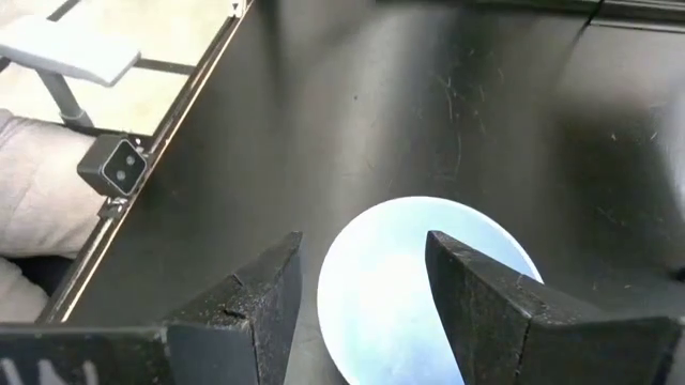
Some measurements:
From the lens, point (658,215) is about 33.8 centimeters away.
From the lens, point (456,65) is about 46.8 centimeters away.
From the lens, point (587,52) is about 48.3 centimeters away.
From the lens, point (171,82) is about 173.9 centimeters away.
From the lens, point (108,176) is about 31.4 centimeters away.
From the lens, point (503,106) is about 42.4 centimeters away.
